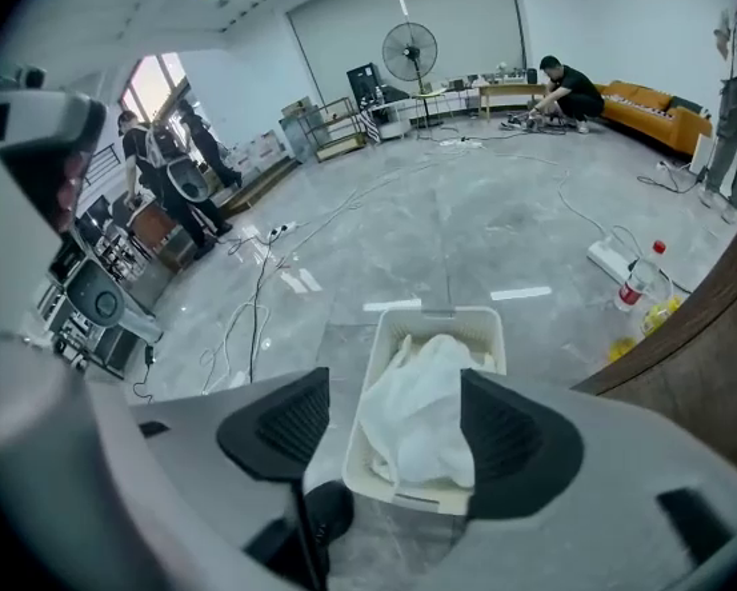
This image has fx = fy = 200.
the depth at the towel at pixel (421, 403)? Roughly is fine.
32 centimetres
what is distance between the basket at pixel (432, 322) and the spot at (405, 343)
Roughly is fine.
9 centimetres
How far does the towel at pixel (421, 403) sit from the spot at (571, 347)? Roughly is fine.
42 centimetres
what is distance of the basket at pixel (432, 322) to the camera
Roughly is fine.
45 centimetres
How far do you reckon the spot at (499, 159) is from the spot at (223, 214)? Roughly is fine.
316 centimetres
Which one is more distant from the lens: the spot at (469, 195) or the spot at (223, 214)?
the spot at (223, 214)
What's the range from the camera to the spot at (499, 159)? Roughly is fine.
101 centimetres
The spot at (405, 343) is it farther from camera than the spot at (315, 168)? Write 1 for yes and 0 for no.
0
